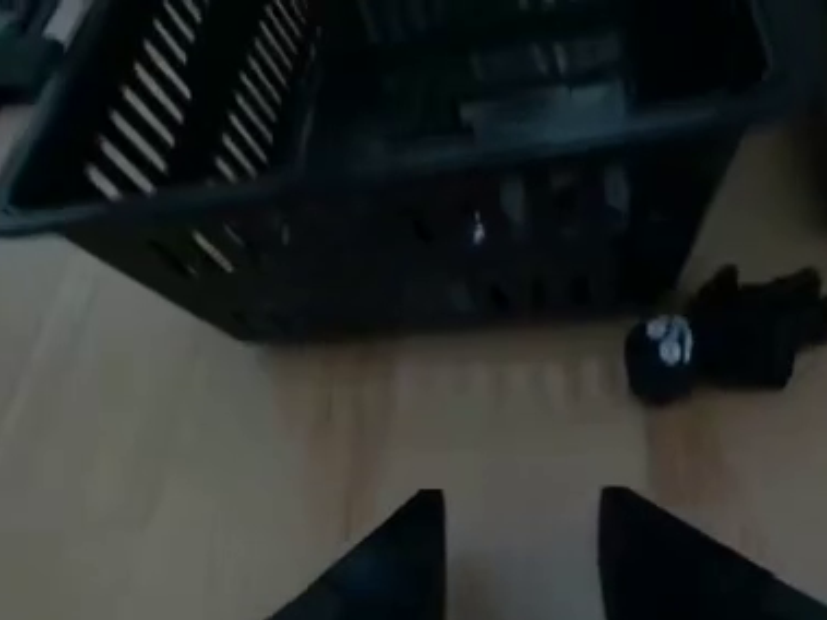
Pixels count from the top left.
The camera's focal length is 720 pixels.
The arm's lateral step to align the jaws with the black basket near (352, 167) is 0.02 meters to the left.
